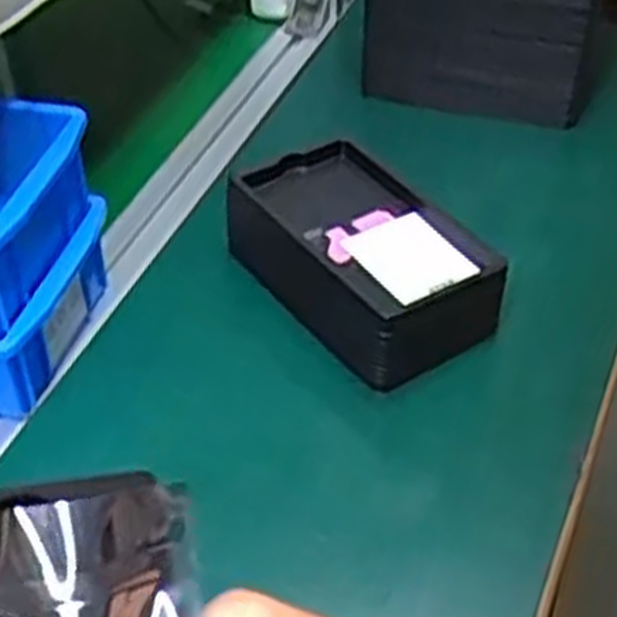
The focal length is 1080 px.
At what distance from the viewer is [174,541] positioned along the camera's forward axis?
0.330m

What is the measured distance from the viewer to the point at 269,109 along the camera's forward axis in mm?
965

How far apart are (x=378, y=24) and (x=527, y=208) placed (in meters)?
0.242

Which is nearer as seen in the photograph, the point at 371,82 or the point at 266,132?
the point at 371,82

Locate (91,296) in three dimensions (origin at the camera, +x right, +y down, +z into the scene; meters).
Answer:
(-0.133, -0.007, 0.665)

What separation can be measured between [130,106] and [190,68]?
0.099 meters

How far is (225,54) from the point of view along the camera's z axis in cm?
103.8

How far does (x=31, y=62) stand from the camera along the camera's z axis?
111.7 cm

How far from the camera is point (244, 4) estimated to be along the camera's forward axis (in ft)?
3.068

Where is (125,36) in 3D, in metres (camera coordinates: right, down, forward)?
(-0.176, -0.260, 1.069)

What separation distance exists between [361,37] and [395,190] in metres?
0.178

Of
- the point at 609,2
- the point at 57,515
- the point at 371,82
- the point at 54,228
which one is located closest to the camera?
the point at 57,515

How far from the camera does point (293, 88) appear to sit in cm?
94.6

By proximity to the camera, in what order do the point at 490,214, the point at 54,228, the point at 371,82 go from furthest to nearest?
the point at 490,214, the point at 371,82, the point at 54,228

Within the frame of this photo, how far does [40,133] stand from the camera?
62.4cm

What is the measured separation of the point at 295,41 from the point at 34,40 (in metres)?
0.322

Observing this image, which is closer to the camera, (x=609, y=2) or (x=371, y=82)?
(x=371, y=82)

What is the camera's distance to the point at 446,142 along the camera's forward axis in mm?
876

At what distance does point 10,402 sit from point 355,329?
0.195 metres

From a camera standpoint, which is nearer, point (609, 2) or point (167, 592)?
point (167, 592)

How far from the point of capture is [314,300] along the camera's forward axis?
62.1 cm

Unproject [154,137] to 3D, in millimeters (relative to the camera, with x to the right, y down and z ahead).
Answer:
(-163, -180, 1172)

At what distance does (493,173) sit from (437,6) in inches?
6.17
